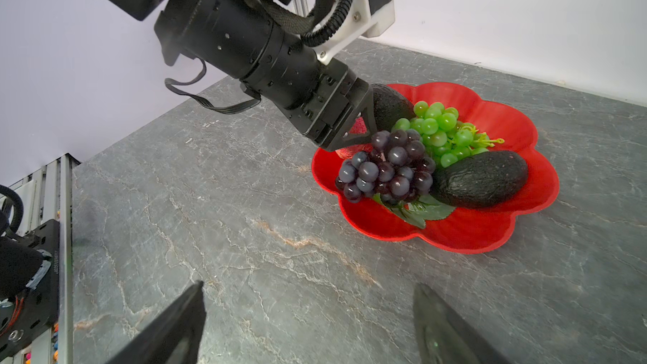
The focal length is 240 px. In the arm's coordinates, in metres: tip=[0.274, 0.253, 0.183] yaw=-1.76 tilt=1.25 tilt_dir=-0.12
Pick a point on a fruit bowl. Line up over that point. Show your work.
Fruit bowl: pixel (480, 244)
Spot straight below the gripper: (347, 361)
Offset right in the image ≈ 0.128 m
Offset up in the image ≈ 0.066 m
Image right, in the arm's axes = (cos(yaw), sin(yaw)) = (cos(-1.76), sin(-1.76)) = (-0.188, -0.982)
Image up, in the arm's axes = (-sin(yaw), cos(yaw)) = (0.982, -0.188)
Move = offset right × image right + offset up × image up = 0.128 × (-0.188, -0.982) + 0.066 × (0.982, -0.188) = (0.041, -0.138) m
Goal = tip + move = (0.274, 0.253) + (0.041, -0.138) = (0.315, 0.115) m
Length of the move = √(0.041² + (-0.138)²) = 0.144 m
Lined up already (within 0.02 m)? 0.144 ≥ 0.02, so no
